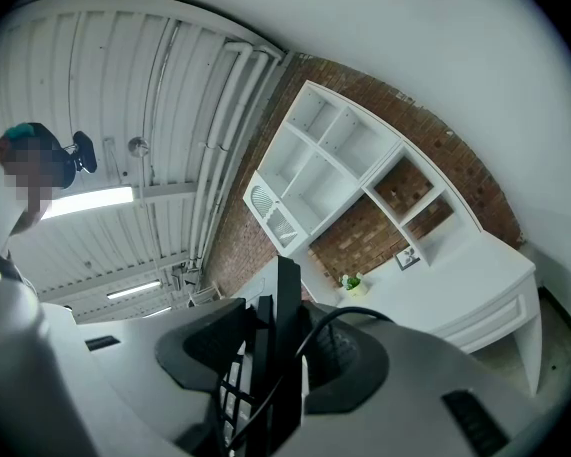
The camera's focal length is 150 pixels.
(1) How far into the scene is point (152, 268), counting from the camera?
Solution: 252.8 cm
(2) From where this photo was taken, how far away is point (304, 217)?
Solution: 104.9 cm
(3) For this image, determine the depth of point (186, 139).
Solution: 136.1 cm
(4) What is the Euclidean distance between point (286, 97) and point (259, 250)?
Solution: 166.0 cm
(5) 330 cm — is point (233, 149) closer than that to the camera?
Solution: yes
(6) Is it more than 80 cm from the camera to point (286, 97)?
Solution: yes
